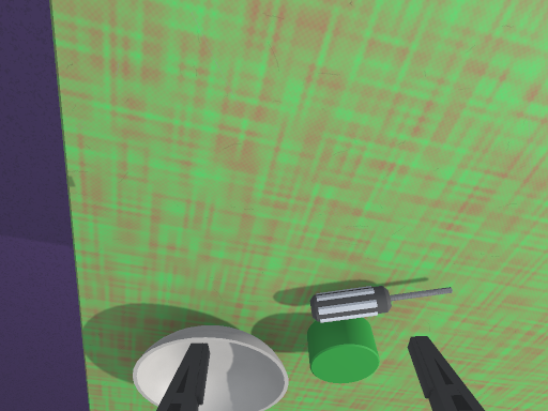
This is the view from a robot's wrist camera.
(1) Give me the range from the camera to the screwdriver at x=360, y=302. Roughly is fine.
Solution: around 245 mm
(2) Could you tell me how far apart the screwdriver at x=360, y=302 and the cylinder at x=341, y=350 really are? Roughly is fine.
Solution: around 39 mm
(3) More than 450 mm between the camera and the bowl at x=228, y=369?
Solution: no
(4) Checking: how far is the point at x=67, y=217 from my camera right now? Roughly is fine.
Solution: around 1357 mm
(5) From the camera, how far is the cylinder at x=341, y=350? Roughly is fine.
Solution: around 255 mm
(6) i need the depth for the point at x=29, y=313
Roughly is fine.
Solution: around 1675 mm
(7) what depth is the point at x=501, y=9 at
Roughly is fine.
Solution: around 157 mm
